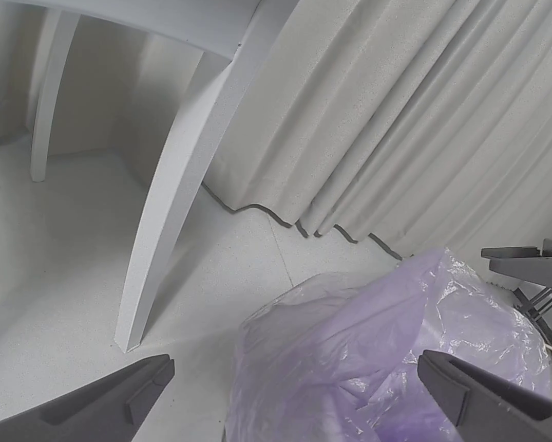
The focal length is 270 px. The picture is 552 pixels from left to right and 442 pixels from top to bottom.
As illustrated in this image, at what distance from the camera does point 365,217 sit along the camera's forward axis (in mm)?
867

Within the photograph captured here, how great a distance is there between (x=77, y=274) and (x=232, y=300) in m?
0.262

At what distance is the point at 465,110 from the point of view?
0.656m

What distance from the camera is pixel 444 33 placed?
0.455 meters

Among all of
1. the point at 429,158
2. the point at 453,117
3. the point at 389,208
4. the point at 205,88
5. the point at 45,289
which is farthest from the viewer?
the point at 389,208

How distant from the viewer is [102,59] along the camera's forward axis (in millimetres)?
404

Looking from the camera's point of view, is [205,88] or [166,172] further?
[166,172]

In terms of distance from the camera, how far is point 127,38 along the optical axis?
412 millimetres

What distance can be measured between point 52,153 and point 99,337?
0.398 meters

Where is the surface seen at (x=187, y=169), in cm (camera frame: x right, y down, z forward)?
(-6.0, -3.4, 17.4)

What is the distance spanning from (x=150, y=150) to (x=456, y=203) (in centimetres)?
103.2

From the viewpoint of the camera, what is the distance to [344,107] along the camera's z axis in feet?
1.931

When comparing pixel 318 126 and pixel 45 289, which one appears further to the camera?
pixel 318 126

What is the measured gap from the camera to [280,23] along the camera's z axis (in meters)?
0.133

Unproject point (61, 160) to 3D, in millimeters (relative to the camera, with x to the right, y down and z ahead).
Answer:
(-458, -131, 471)

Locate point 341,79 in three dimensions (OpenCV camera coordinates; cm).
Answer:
(14.9, -32.8, 56.5)

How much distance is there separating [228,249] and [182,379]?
11.69 inches

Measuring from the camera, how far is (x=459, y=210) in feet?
3.099

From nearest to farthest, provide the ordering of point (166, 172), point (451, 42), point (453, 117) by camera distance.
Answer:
point (166, 172) < point (451, 42) < point (453, 117)

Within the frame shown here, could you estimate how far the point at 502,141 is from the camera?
0.743 metres

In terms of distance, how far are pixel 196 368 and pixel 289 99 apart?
50.7 cm

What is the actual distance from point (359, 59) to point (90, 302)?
69.6cm

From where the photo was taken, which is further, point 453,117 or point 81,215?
point 453,117
